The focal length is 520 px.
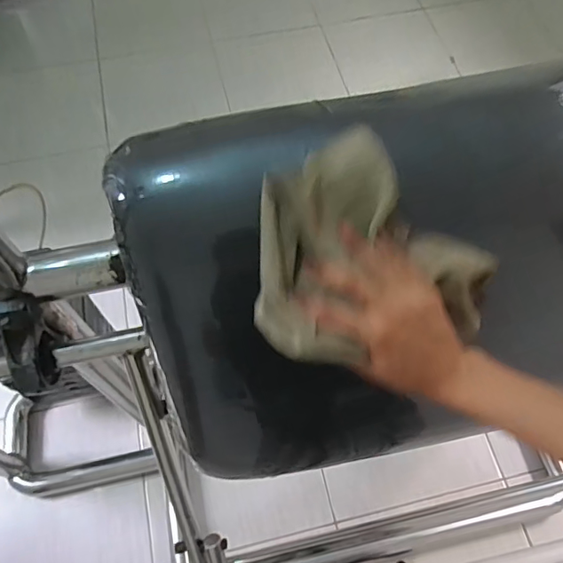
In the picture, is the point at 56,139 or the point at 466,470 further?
the point at 56,139

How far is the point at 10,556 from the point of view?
108.1 cm

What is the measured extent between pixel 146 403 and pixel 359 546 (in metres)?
0.754

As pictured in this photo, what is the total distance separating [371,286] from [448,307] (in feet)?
0.251

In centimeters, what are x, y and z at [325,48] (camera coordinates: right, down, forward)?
(14.6, -77.4, 172.4)

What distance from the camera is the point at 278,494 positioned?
1.131 metres

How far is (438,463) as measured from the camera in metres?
1.143

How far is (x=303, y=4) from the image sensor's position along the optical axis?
179.4 cm

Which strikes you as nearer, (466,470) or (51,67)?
(466,470)

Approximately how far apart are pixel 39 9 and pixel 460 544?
207.2 centimetres

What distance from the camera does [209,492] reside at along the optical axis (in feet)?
3.754

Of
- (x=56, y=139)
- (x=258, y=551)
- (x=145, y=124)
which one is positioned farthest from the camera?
(x=56, y=139)

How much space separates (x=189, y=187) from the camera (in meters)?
0.507

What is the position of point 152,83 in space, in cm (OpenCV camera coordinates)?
(-41.5, -63.8, 166.8)

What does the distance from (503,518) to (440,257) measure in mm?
948

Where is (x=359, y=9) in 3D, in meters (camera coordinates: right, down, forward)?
(0.275, -0.963, 1.836)

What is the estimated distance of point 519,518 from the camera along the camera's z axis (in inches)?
43.57

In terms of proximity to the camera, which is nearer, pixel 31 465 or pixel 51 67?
pixel 31 465

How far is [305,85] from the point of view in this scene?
166.2 centimetres

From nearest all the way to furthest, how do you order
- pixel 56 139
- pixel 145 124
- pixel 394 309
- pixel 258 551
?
1. pixel 394 309
2. pixel 258 551
3. pixel 145 124
4. pixel 56 139

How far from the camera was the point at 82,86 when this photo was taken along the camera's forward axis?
1882mm

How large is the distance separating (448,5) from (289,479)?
1.850m

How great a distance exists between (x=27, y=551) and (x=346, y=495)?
68.5cm
